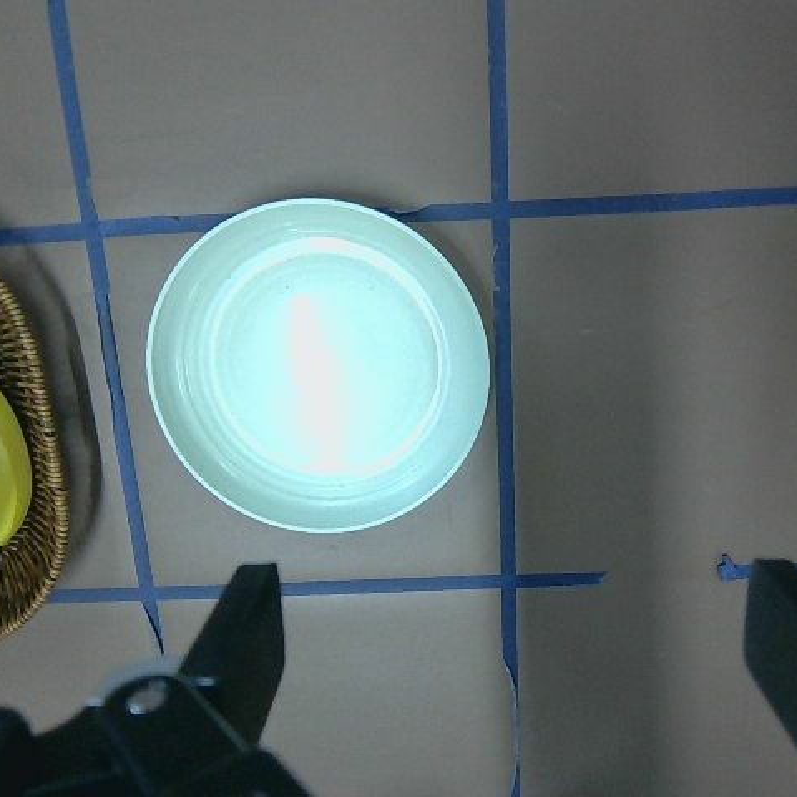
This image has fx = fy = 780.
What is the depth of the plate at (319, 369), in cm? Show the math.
Physical size ≈ 19.7 cm
Edges: (148, 366), (488, 366)
Size in pixels = 488 - 148 = 340 px
Depth = focal length × physical size / size in pixels = 780 × 19.7 / 340 = 45.2 cm
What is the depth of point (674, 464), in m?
0.489
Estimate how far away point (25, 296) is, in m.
0.462
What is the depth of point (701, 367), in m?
0.472
